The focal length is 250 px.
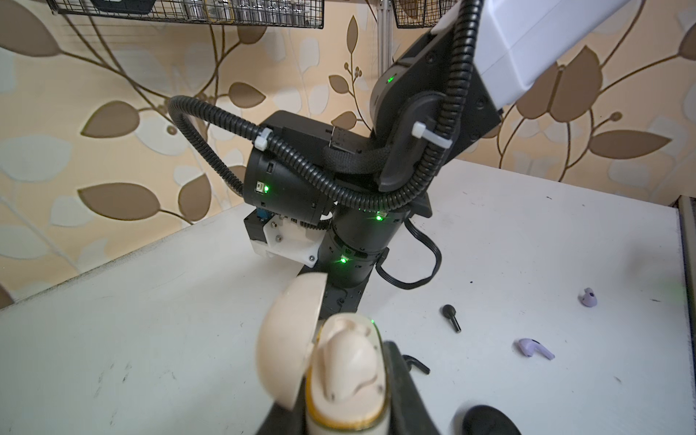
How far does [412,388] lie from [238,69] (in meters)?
0.637

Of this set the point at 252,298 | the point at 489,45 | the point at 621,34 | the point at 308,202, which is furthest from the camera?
the point at 621,34

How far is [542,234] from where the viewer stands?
0.418 meters

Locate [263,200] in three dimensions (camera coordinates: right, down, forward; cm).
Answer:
(-6.0, -1.1, 17.5)

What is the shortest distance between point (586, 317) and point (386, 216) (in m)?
0.306

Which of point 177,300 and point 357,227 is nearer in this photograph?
point 357,227

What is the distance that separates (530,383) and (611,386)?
0.073 meters

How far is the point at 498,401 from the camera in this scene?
23.3cm

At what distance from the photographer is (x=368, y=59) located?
2.546ft

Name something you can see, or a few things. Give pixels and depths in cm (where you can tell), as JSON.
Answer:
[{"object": "lid", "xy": [291, 339]}, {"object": "cream charging case", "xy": [340, 419], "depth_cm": 5.7}]

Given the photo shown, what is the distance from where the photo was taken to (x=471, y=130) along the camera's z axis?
14.3cm

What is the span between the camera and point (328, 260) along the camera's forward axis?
228 millimetres

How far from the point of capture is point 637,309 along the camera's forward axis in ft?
0.970

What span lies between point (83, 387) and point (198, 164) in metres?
0.390

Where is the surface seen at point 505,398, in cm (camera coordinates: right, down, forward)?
(15.1, 16.3, 23.5)

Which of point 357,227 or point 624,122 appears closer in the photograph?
point 357,227

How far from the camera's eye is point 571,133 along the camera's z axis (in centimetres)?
56.0

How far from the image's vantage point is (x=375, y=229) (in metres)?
0.185
